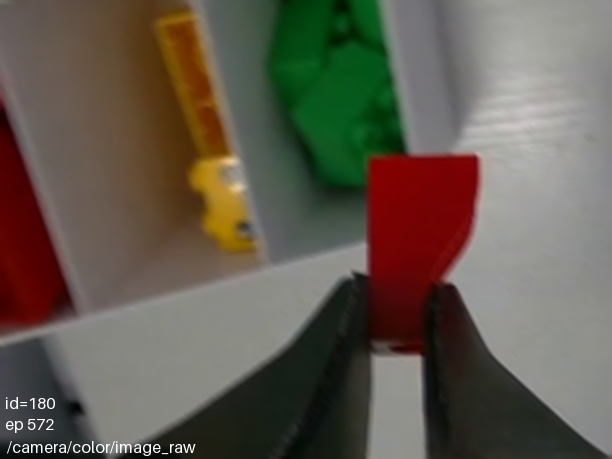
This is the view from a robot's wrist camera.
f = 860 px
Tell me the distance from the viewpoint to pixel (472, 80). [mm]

317

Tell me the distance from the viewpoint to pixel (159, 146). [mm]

313

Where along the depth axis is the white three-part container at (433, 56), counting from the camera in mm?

298

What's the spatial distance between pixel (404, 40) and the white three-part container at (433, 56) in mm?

43

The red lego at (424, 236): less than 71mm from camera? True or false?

False.

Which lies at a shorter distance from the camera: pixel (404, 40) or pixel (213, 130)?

pixel (404, 40)

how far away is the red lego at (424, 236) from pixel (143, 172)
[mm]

179

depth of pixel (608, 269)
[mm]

329

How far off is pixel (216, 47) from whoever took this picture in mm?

248

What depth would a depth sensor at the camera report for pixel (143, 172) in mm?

303

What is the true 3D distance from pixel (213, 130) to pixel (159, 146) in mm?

20

